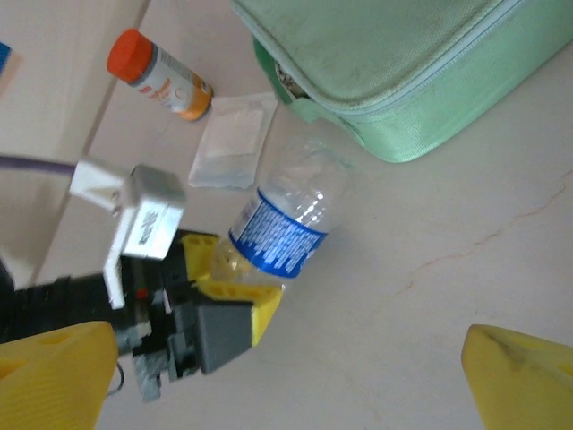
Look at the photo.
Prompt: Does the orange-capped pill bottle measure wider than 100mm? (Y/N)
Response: N

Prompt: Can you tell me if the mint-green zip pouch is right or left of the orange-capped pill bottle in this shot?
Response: right

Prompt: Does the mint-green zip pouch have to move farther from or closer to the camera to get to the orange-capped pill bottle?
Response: farther

